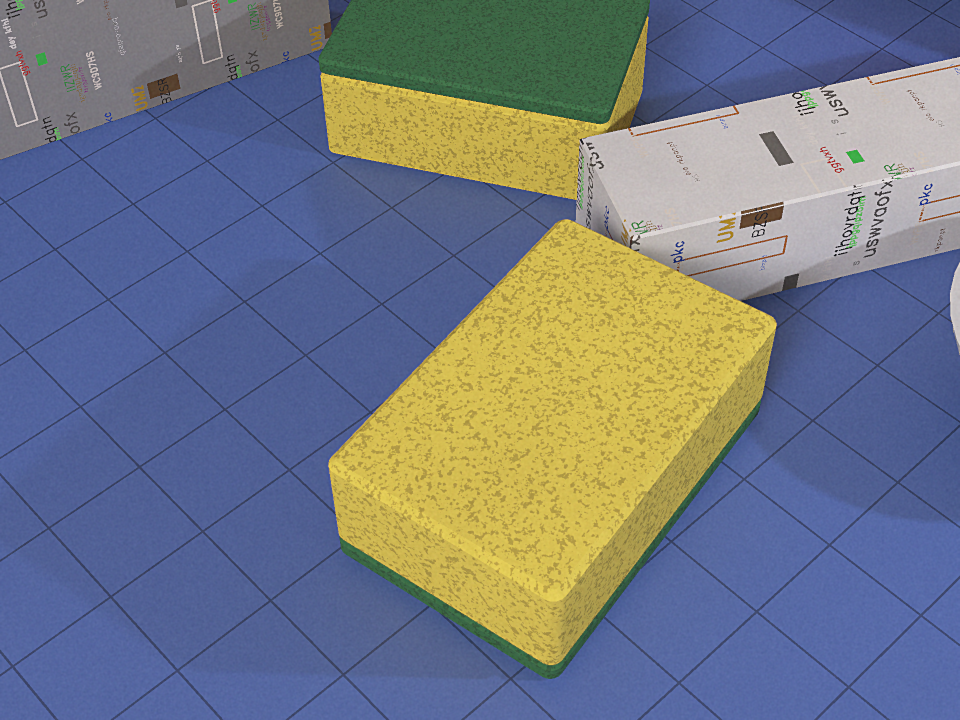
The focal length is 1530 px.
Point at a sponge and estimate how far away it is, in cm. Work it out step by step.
Pixel: (551, 442)
Endpoints: (420, 600), (670, 268)
Size in pixels = √((670 − 420)² + (600 − 268)²) = 416 px
Physical size ≈ 11.2 cm
Depth = focal length × physical size ÷ size in pixels = 1530 × 11.2 ÷ 416 = 41.2 cm
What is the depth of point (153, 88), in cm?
51.5
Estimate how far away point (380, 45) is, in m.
0.478
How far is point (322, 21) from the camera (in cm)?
53.1
